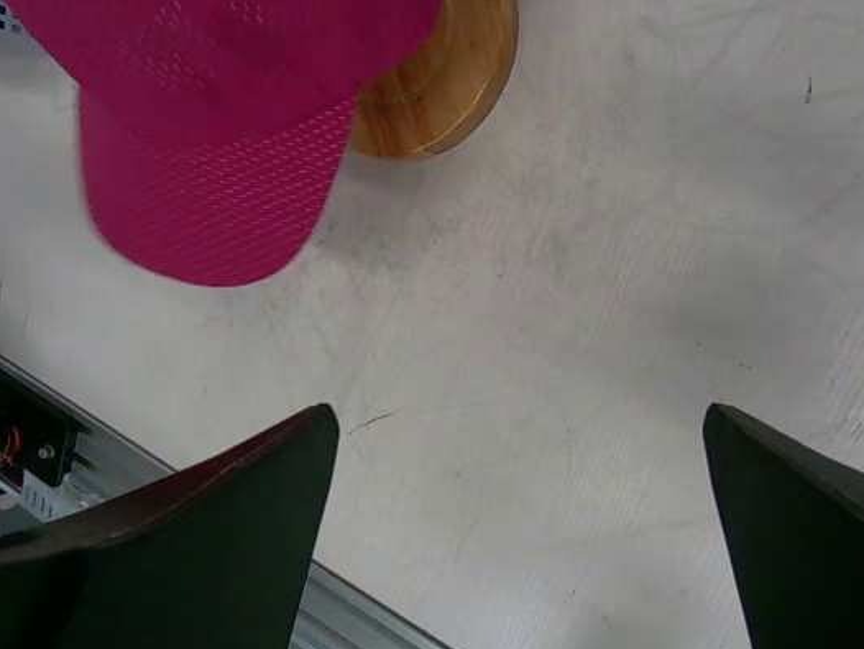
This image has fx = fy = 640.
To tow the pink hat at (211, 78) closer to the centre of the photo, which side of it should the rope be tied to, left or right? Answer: right
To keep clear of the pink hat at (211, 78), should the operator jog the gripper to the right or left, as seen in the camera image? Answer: right
